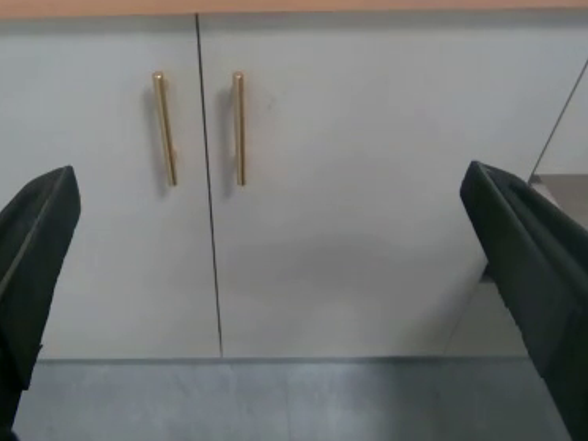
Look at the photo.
depth from camera for point column 403, row 236
Roughly is fine.
76 cm
Camera-to-point column 158, row 133 range? Roughly is fine.
57 cm
cabinet doors visible?
yep
